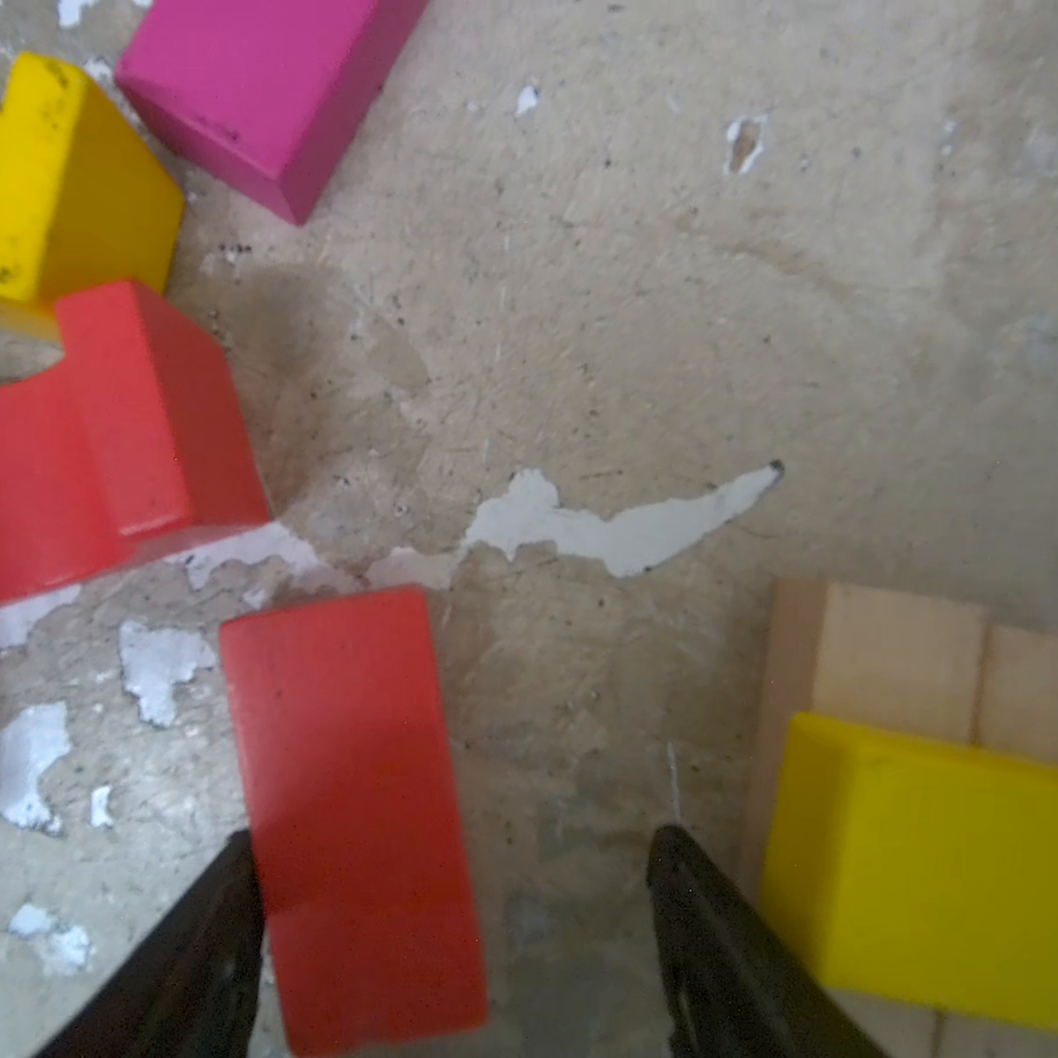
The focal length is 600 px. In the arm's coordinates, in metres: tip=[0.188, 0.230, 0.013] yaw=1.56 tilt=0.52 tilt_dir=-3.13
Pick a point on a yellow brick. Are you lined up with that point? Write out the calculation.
Yellow brick: pixel (1024, 880)
Going straight down, the gripper lands at: (449, 866)
Error right in the picture ≈ 0.069 m
Error up in the picture ≈ 0.010 m, ignoring height (the point only appears below the landing spot because of the viewpoint)
Picture right, in the arm's axes = (cos(yaw), sin(yaw)) = (cos(1.56), sin(1.56)) = (0.011, 1.000)
Picture up, in the arm's axes = (-sin(yaw), cos(yaw)) = (-1.000, 0.011)
Move = error right × picture right + error up × picture up = 0.069 × (0.011, 1.000) + 0.010 × (-1.000, 0.011) = (-0.009, 0.069) m
Target = tip + move = (0.188, 0.230) + (-0.009, 0.069) = (0.179, 0.299) m
Distance to move = √((-0.009)² + 0.069²) = 0.070 m
Lined up (within 0.02 m)? 0.070 ≥ 0.02, so no
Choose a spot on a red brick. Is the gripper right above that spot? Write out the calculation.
Red brick: pixel (353, 816)
Going straight down, the gripper lands at: (449, 866)
Error right in the picture ≈ -0.013 m
Error up in the picture ≈ 0.012 m
Picture right, in the arm's axes = (cos(yaw), sin(yaw)) = (cos(1.56), sin(1.56)) = (0.011, 1.000)
Picture up, in the arm's axes = (-sin(yaw), cos(yaw)) = (-1.000, 0.011)
Move = error right × picture right + error up × picture up = -0.013 × (0.011, 1.000) + 0.012 × (-1.000, 0.011) = (-0.012, -0.013) m
Target = tip + move = (0.188, 0.230) + (-0.012, -0.013) = (0.176, 0.217) m
Distance to move = √((-0.012)² + (-0.013)²) = 0.018 m
Lined up (within 0.02 m)? 0.018 < 0.02, so yes
